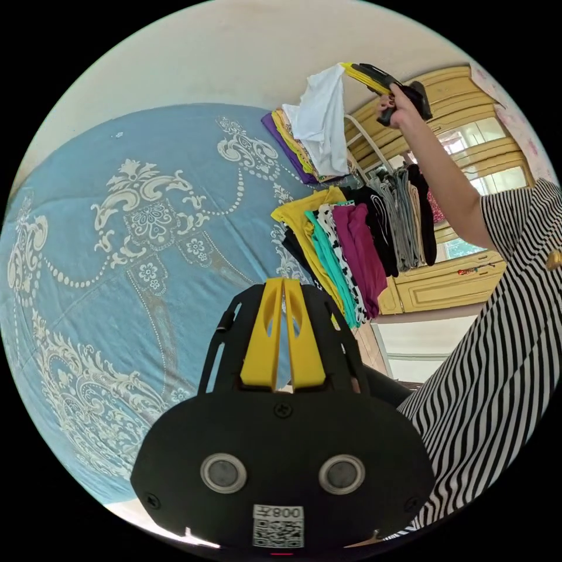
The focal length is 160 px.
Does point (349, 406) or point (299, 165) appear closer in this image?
point (349, 406)

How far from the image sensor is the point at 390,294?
5.957ft

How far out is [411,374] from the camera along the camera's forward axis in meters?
2.04

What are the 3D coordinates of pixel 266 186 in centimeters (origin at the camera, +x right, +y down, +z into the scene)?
(-6.8, -40.9, 61.1)

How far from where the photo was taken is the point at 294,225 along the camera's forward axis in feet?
1.80

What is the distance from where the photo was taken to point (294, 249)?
0.59 meters

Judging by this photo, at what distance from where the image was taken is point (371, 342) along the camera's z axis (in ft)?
7.41

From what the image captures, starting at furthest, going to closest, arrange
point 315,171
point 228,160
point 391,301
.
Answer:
point 391,301 → point 315,171 → point 228,160

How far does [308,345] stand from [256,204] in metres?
0.61

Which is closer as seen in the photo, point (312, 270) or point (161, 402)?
point (161, 402)

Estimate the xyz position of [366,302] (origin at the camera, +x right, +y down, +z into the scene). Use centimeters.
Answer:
(32.4, 6.7, 58.1)

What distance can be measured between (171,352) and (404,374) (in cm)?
333.8

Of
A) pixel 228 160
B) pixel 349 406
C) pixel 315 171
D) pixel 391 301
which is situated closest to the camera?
pixel 349 406

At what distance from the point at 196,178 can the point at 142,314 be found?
45.9cm

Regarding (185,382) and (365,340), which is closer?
(185,382)

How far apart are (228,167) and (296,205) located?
0.31 metres

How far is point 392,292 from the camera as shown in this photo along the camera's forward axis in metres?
1.78

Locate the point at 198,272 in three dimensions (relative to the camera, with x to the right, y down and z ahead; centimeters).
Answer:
(-23.8, -3.5, 42.7)

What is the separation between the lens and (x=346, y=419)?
4.3cm

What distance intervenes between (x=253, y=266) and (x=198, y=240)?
191 mm

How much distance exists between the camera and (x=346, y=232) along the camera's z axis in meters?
0.51

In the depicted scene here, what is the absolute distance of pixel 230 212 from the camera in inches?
20.06

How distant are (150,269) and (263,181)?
0.54m
